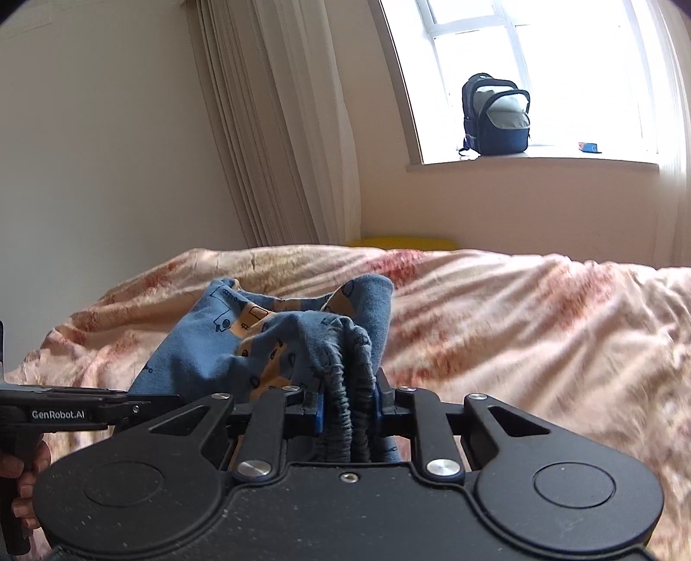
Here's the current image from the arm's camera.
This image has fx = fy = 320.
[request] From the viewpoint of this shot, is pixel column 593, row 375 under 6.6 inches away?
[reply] nope
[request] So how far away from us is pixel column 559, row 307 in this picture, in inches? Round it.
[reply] 12 inches
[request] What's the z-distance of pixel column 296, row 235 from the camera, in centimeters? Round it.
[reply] 205 centimeters
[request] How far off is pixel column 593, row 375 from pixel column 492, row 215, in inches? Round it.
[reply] 54 inches
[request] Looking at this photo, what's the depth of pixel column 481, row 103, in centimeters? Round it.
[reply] 125 centimeters
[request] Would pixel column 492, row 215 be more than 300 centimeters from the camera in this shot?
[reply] nope
